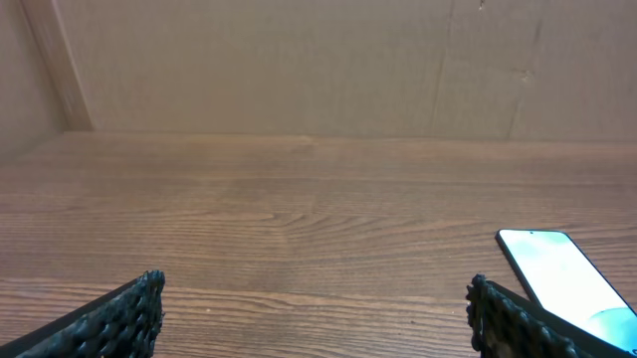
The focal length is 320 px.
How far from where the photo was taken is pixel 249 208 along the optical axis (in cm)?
42.1

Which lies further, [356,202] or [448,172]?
[448,172]

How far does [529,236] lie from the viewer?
1.166 feet

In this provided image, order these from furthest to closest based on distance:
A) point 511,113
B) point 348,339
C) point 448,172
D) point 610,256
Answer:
point 511,113
point 448,172
point 610,256
point 348,339

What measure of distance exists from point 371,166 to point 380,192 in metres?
0.077

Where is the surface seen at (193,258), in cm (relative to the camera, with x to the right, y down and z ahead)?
(-13.4, 8.3, 34.2)

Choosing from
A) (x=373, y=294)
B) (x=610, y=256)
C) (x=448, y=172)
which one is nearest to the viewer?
(x=373, y=294)

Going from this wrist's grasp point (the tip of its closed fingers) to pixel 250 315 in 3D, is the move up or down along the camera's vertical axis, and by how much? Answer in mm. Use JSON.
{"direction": "down", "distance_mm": 85}

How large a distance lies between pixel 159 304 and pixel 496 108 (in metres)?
0.631

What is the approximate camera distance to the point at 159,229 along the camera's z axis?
38.4 cm

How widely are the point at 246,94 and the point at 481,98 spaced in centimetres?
42.5

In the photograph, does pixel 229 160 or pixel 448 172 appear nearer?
pixel 448 172

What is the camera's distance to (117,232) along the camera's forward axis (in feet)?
1.250

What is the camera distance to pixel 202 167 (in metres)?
0.517

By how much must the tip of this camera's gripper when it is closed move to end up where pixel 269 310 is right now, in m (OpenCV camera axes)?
(-0.043, 0.082, 0.190)

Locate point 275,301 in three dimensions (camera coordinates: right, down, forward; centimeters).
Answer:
(-4.0, 11.1, 29.4)

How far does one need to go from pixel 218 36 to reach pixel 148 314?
0.561 meters

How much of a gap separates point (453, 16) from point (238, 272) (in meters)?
0.502

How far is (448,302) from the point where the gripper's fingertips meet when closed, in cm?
24.1

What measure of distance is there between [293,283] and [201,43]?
1.503ft

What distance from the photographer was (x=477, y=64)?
548mm

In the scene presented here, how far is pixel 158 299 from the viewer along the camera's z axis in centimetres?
9.5

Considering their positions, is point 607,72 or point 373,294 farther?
point 607,72

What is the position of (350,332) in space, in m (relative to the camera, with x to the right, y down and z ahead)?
(0.026, 0.127, 0.266)

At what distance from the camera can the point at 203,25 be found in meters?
0.548

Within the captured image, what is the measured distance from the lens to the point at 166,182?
0.478m

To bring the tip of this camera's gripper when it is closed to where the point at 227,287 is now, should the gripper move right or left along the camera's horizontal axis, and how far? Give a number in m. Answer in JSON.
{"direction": "left", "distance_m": 0.087}
